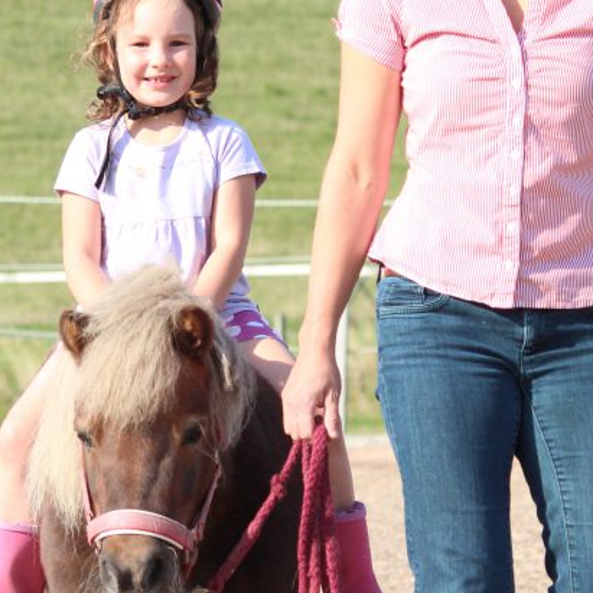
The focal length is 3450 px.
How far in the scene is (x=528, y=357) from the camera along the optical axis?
618 centimetres

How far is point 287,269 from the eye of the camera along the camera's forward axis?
2360 cm

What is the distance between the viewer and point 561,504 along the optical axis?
620cm

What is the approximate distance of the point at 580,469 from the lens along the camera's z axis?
20.2ft

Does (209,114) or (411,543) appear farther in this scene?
(209,114)

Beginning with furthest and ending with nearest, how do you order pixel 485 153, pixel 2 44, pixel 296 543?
pixel 2 44 → pixel 296 543 → pixel 485 153

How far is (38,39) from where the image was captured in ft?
231

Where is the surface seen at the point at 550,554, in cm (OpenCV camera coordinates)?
(47, 48, 640)

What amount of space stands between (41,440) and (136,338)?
691 mm

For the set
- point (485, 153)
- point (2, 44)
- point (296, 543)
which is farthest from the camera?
point (2, 44)

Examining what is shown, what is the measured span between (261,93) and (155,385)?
59.6 m

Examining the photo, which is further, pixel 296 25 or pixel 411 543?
pixel 296 25

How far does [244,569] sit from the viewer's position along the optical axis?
7.32 metres

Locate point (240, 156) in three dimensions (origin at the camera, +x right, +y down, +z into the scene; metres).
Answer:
(-0.14, -0.34, 8.42)

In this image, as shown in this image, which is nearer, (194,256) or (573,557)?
(573,557)

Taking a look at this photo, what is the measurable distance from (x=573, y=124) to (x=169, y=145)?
96.9 inches

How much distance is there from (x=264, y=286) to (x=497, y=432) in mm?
39367

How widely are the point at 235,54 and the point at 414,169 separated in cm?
6344

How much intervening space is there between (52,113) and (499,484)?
195 feet

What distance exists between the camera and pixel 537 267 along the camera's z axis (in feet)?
20.2

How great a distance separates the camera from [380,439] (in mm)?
21262

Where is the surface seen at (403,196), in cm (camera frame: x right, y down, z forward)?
(20, -19, 646)

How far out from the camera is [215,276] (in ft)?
26.2
